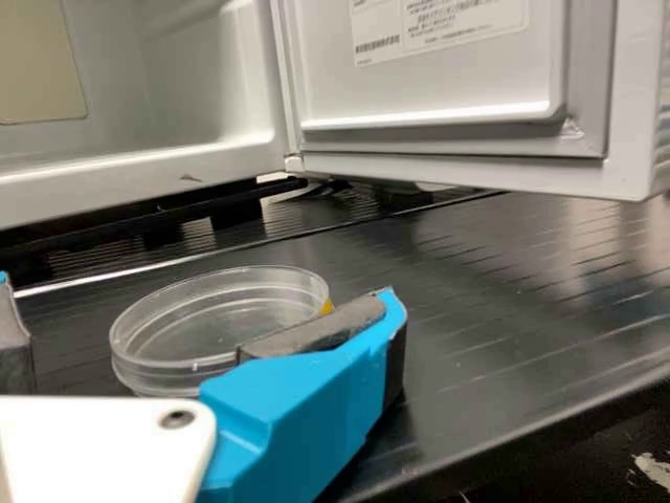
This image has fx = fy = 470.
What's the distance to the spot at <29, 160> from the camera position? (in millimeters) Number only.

564

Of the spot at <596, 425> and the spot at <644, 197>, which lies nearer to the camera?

spot at <596, 425>

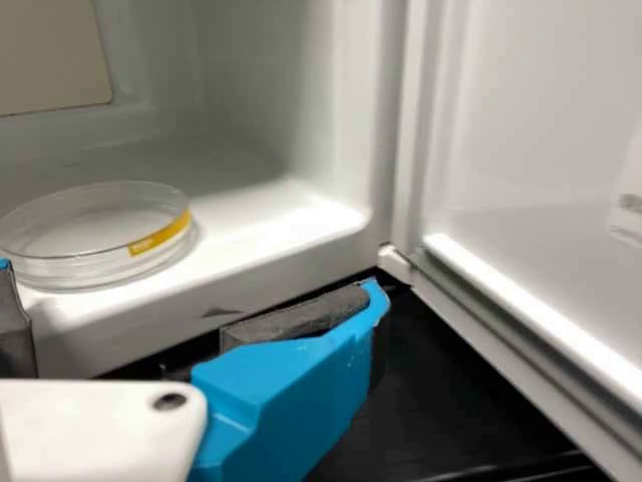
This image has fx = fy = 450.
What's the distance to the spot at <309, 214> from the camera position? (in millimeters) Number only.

296

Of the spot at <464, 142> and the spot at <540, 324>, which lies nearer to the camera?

spot at <540, 324>

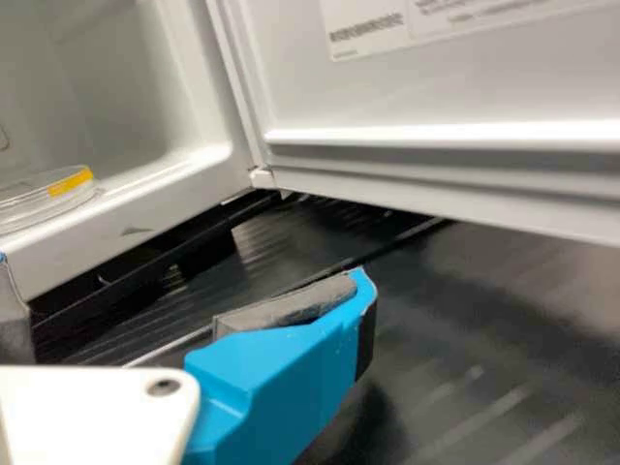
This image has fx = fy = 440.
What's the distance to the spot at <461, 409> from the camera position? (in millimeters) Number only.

159

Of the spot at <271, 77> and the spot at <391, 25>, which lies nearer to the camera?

spot at <391, 25>

